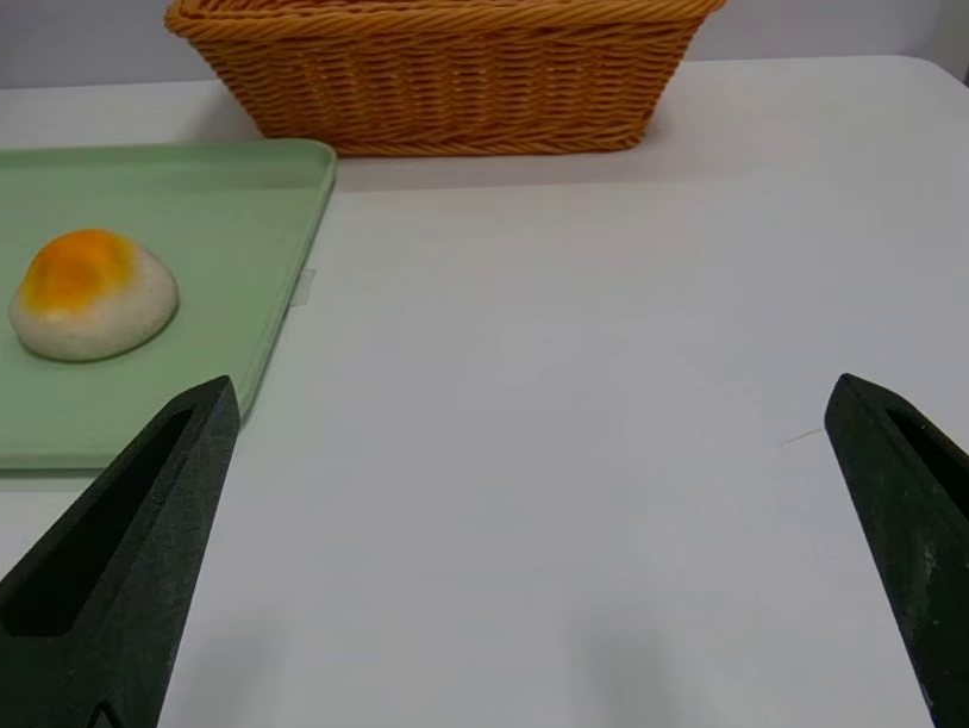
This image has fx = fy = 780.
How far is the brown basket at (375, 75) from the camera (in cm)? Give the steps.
Physical size ≈ 23.9 cm
Edges: (220, 77), (669, 77)
Size in the image = 669 - 220 = 449 px
Distance from the camera = focal length · physical size / size in the image = 780 · 23.9 / 449 = 41.5 cm
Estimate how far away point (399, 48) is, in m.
0.39
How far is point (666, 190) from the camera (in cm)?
40.3
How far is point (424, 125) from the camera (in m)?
0.43
